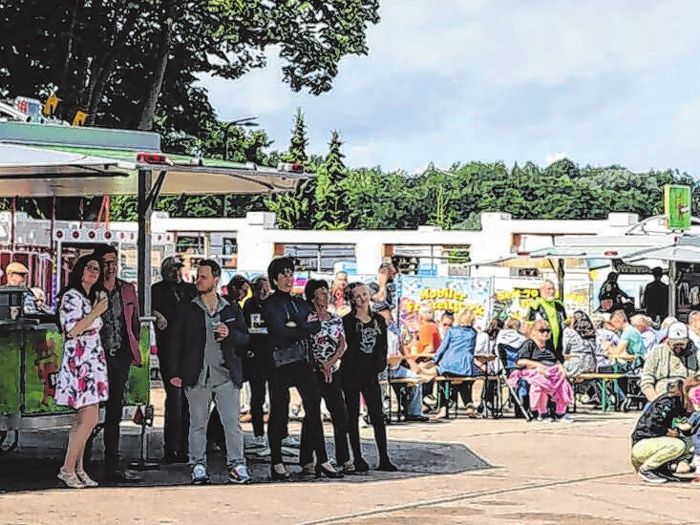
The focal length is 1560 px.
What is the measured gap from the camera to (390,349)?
1907 centimetres

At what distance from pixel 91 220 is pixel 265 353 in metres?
27.9

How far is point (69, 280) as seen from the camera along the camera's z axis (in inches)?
472

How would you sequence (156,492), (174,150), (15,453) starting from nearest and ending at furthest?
(156,492) < (15,453) < (174,150)

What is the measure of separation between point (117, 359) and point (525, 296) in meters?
16.6

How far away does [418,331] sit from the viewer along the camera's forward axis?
67.2 ft

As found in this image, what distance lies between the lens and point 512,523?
34.5 ft

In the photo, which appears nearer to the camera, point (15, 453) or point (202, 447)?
point (202, 447)

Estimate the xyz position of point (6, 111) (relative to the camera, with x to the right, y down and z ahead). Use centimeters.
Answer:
(-292, -129, 1328)

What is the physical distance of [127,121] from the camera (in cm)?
3650

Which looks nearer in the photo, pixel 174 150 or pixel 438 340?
pixel 438 340

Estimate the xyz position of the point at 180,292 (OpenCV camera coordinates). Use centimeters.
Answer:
(-147, 26, 1354)

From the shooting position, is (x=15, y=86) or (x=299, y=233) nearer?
(x=15, y=86)

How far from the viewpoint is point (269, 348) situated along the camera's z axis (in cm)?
1247

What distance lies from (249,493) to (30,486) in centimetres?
183

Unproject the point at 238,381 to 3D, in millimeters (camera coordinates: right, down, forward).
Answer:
(-890, 947, 12436)

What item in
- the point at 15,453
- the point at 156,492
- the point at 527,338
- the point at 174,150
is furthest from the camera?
the point at 174,150

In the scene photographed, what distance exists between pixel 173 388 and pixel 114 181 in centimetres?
255

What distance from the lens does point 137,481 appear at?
12.5 metres

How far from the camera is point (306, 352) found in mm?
12525

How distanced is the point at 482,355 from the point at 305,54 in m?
17.8

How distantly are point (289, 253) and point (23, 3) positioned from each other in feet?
93.6

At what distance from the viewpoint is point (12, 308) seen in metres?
12.7
